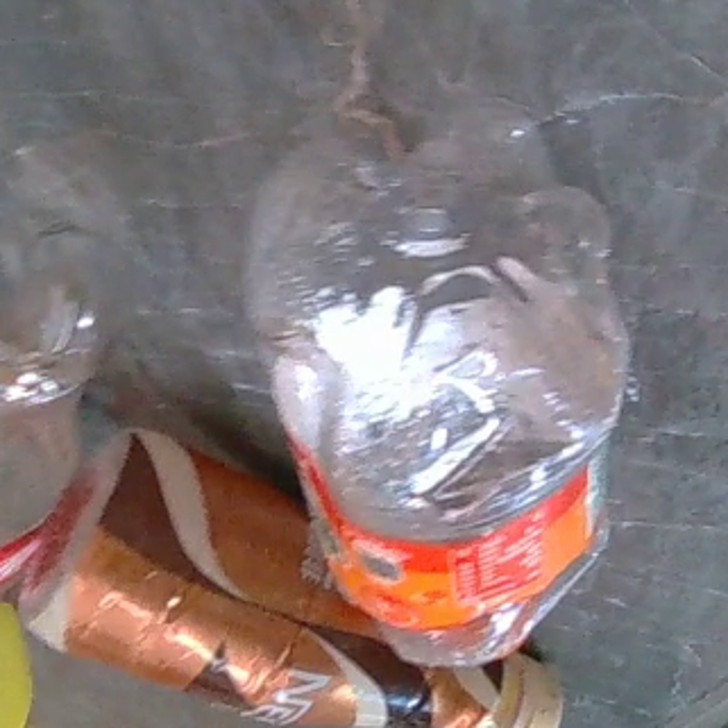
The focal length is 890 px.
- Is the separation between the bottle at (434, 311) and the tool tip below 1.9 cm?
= no
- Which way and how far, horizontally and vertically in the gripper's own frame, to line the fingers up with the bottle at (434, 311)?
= 0.4 cm left / 2.2 cm up
